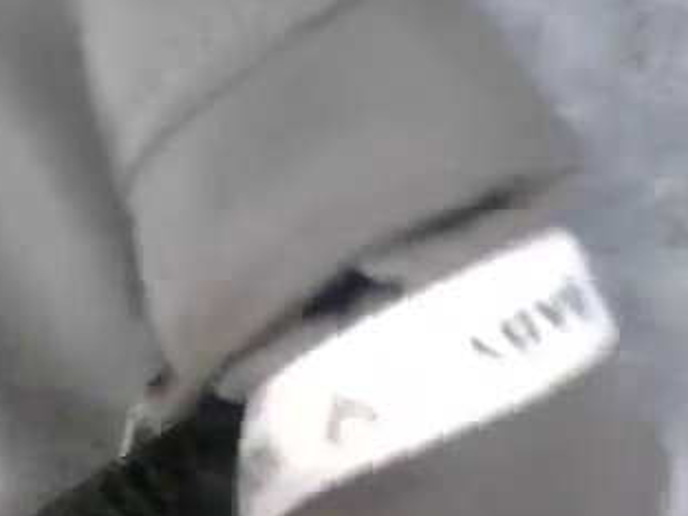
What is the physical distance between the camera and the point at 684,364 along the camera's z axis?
0.400 ft

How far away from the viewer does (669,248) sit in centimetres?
11.4

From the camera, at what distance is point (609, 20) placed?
0.333 feet

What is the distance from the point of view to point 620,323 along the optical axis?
4.69 inches

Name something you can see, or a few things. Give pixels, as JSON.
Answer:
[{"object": "small white neck label", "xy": [424, 358]}]
